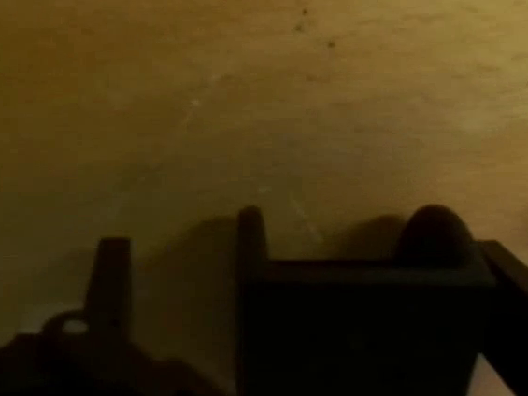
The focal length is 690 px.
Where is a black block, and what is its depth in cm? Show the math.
Position in the image: (363, 339)
Opposite edges: (235, 314), (488, 316)
Size in the image = sqrt((488 - 235)^2 + (316 - 314)^2) = 253 px
Physical size: about 5.0 cm
Distance = focal length * physical size / size in the image = 690 * 5.0 / 253 = 13.6 cm
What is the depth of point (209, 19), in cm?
14.4
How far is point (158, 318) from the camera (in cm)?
19.3
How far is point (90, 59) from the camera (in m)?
0.15
